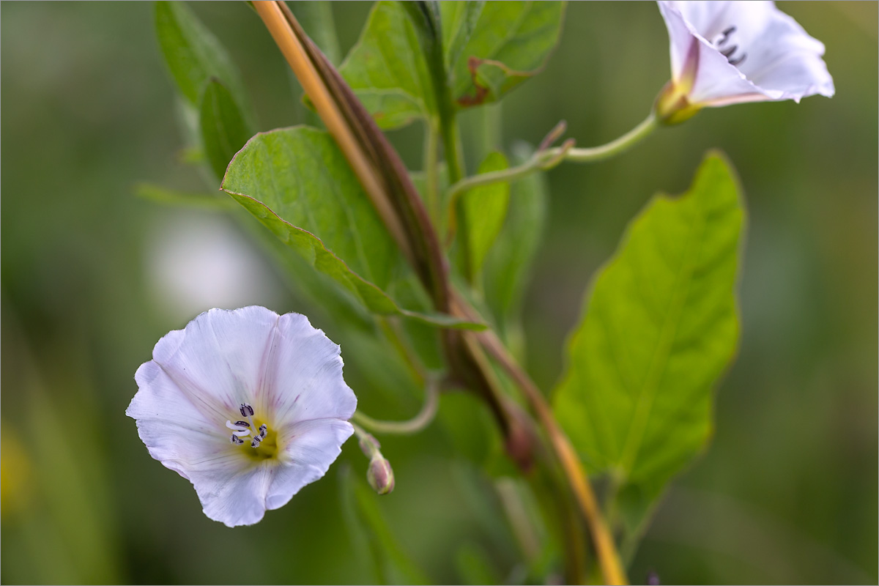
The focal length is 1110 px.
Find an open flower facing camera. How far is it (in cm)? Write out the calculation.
Pixel: (243, 408)
Edge pixels: (129, 406), (352, 413)
Span in the image = sqrt((352 - 129)**2 + (413 - 406)**2) = 223 px
Physical span ~ 2.1 cm
Depth = focal length * physical span / span in the image = 1110 * 2.1 / 223 = 10.5 cm
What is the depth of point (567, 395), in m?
0.147
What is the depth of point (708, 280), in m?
0.137
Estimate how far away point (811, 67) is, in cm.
11.6
